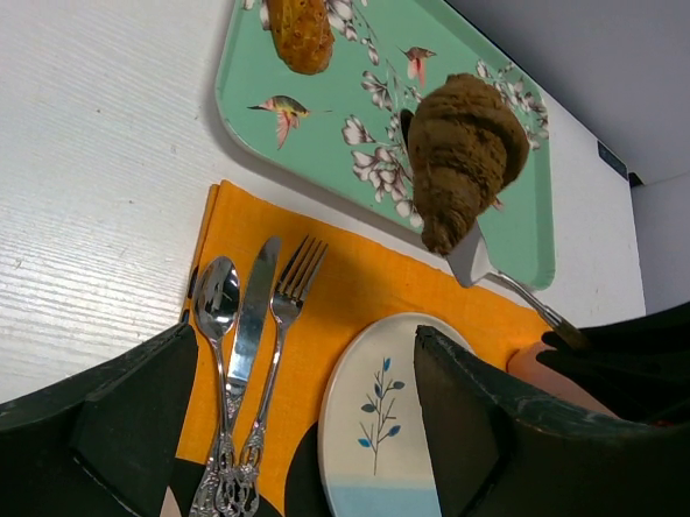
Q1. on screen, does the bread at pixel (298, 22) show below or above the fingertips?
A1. above

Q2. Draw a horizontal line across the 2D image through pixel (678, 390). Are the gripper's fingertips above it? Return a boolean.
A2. true

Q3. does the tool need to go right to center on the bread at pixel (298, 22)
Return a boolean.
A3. false

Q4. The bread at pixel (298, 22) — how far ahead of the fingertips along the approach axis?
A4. about 319 mm

